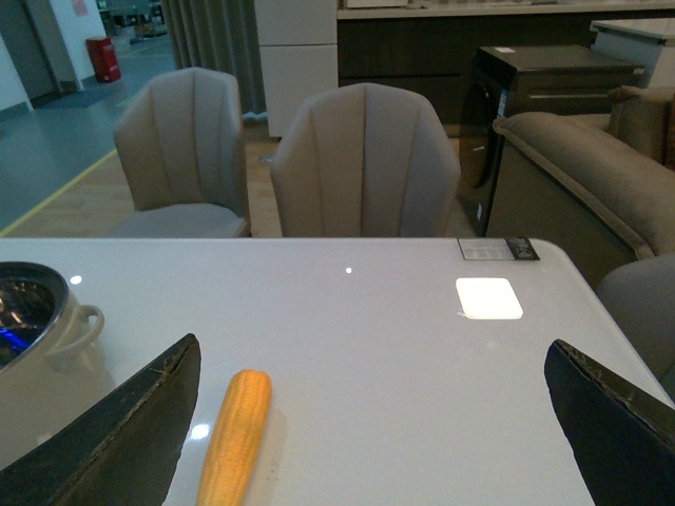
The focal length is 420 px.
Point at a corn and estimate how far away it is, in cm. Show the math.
Position in the image: (234, 439)
Edges: (212, 433), (259, 447)
Size in pixels = √((259 - 212)² + (447 - 433)²) = 49 px
True size ≈ 4.8 cm
Depth = focal length · true size / size in pixels = 420 · 4.8 / 49 = 41.1 cm
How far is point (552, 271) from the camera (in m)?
0.74
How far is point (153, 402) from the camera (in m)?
0.08
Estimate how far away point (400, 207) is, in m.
1.06
